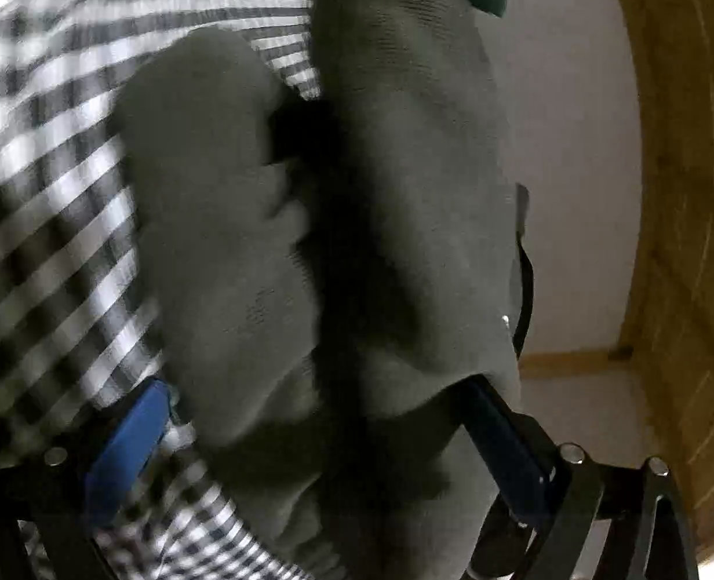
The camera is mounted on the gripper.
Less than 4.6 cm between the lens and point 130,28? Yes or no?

No.

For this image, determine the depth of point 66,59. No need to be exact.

6 cm.

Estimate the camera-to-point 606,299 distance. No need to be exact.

129 cm.

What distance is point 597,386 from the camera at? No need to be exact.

137 cm.

